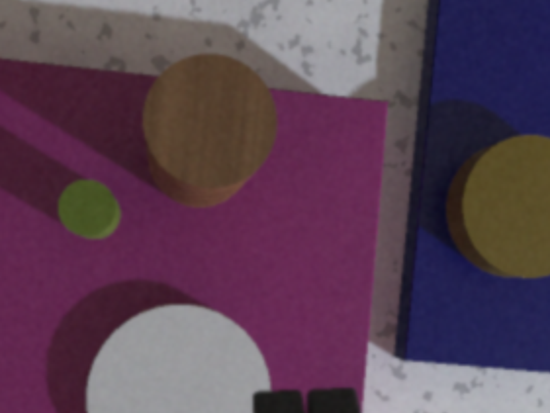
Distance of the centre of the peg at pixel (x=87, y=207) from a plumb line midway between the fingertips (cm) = 5.8
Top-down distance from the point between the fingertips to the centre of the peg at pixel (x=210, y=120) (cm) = 5.9
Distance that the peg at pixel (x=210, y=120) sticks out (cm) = 4.8
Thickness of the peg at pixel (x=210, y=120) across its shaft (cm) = 2.7
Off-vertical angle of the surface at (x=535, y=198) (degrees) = 90
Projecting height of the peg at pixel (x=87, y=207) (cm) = 1.8
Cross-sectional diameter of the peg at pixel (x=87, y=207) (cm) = 1.4
